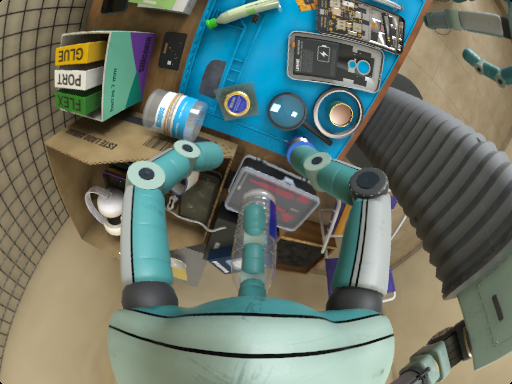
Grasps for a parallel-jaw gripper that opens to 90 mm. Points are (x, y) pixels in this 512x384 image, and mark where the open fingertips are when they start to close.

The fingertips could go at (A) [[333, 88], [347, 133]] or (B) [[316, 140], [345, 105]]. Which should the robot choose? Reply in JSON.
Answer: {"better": "A", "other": "finger_hits_object"}

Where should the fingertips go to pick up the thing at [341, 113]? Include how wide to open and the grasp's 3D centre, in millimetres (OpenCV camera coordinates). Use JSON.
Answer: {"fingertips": [[327, 126], [350, 99]], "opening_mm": 59, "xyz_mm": [134, -127, 272]}

